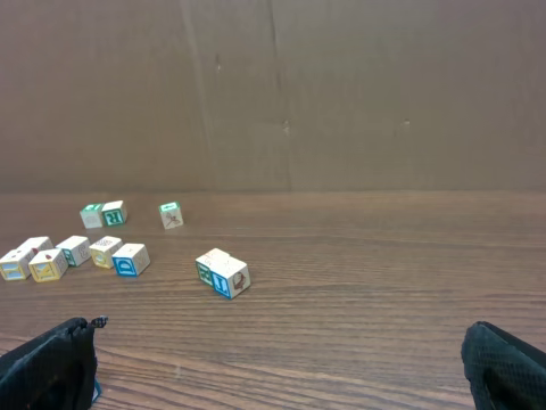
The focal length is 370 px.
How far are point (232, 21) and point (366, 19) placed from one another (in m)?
0.204

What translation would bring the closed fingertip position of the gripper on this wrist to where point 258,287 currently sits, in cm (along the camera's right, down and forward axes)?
(-1.9, 5.9, 32.8)

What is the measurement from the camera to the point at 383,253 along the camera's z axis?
44.9 cm

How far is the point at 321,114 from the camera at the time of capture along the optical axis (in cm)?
59.2

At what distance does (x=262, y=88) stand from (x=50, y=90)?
440 mm

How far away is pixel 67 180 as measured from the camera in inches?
32.54

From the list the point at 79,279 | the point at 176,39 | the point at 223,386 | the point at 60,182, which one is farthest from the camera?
the point at 60,182

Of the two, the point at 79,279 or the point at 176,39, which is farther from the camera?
the point at 176,39

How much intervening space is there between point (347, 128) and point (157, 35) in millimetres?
349

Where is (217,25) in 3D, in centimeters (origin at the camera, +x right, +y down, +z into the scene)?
(-8.6, -28.1, 57.8)

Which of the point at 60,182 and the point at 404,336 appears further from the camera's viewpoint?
the point at 60,182

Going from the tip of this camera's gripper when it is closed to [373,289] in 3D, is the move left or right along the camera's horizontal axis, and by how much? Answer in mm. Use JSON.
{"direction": "right", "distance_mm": 104}

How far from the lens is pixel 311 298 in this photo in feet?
1.283

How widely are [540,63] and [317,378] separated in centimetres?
49.5

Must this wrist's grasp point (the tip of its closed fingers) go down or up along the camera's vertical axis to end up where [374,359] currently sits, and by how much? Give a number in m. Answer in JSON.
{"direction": "down", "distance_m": 0.097}

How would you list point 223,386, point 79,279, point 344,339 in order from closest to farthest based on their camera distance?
point 223,386 < point 344,339 < point 79,279

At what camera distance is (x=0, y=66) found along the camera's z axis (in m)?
0.748

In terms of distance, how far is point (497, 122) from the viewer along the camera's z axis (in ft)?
1.713

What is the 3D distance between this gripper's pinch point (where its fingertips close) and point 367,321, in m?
0.281

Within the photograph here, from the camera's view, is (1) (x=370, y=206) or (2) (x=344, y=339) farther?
(1) (x=370, y=206)

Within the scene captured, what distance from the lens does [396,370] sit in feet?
0.972

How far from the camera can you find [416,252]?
1.450 feet

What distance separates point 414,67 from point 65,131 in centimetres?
67.8

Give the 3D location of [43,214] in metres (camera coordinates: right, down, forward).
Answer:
(-0.436, 0.018, 0.717)

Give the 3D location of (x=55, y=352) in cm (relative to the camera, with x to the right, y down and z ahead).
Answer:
(-4.7, 3.2, 8.0)

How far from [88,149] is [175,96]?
0.827 feet

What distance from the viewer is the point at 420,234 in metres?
0.475
